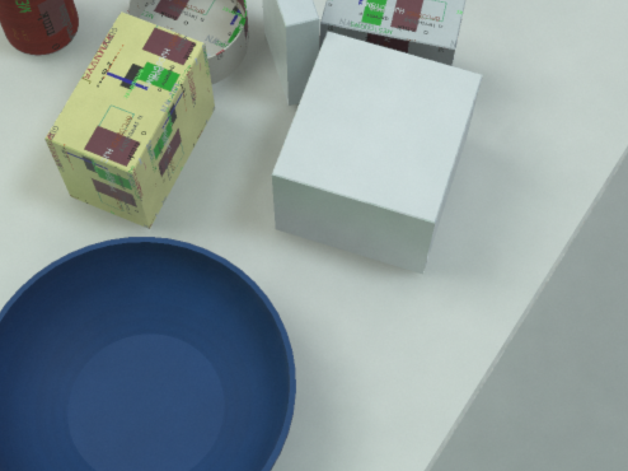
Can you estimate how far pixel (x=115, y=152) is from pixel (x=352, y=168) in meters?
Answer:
0.143 metres
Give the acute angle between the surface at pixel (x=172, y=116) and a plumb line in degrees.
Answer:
1°
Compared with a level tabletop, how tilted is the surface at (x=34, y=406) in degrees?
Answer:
33°
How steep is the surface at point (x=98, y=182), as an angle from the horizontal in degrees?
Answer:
90°
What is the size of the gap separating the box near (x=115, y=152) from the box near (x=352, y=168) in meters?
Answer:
0.070 metres
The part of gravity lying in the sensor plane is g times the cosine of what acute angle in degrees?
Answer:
65°
